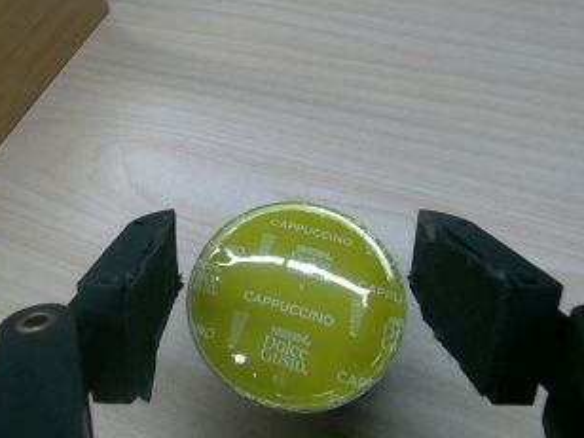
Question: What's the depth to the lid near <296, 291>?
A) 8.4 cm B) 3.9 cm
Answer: A)

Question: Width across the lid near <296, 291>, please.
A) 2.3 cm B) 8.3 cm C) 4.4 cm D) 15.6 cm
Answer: C)

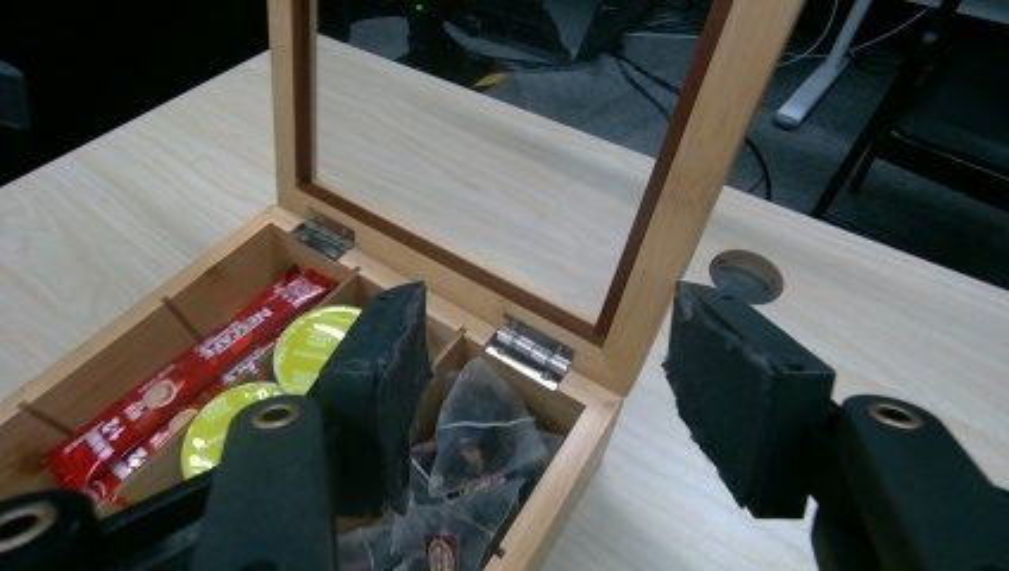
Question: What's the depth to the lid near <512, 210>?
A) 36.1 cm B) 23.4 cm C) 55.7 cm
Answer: B)

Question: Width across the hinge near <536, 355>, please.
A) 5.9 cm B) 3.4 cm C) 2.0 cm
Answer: C)

